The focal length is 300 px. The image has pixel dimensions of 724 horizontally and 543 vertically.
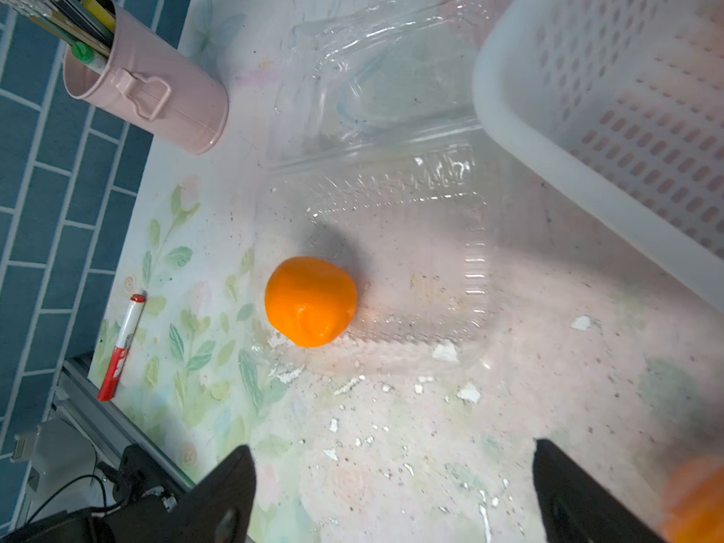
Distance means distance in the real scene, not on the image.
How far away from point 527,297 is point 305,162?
25.5cm

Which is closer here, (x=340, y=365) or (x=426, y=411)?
(x=426, y=411)

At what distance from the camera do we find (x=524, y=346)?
22.1cm

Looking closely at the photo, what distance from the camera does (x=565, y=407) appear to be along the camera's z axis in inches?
8.04

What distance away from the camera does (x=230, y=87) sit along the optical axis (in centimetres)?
41.0

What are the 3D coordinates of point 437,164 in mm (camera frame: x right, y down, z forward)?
(68, -89, 270)

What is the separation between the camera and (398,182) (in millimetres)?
286

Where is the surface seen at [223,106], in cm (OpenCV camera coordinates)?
(-17.1, -19.2, 40.0)

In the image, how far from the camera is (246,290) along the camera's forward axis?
1.178 feet

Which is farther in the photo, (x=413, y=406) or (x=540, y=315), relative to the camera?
(x=413, y=406)

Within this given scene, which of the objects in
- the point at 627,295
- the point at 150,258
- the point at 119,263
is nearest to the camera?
the point at 627,295

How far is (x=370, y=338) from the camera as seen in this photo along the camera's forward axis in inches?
11.03

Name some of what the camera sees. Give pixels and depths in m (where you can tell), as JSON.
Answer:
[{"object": "red marker", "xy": [122, 345], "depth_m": 0.436}, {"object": "open clear container", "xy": [417, 235]}, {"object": "basket", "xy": [652, 140], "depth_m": 0.198}]

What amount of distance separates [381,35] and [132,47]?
23.6cm

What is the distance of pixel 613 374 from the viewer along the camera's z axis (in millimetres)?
194

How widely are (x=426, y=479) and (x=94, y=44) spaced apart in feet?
1.46

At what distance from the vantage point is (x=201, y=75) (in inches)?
14.74

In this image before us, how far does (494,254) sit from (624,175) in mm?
100
